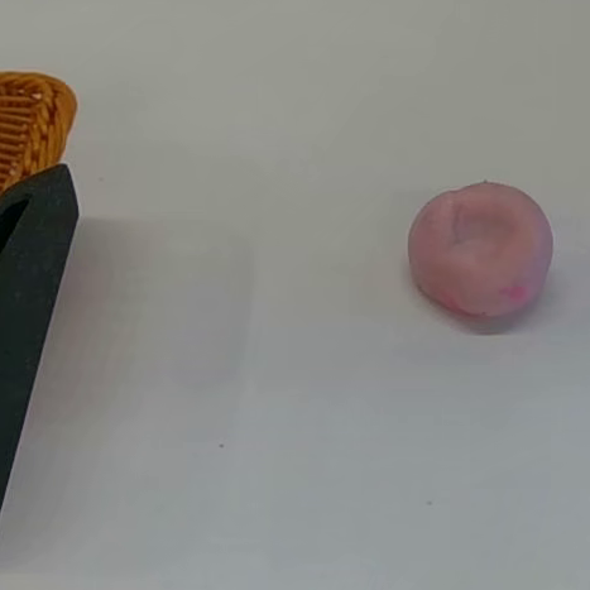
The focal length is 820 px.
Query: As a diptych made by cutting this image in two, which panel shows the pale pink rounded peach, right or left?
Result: right
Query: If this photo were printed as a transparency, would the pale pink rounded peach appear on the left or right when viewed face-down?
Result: left
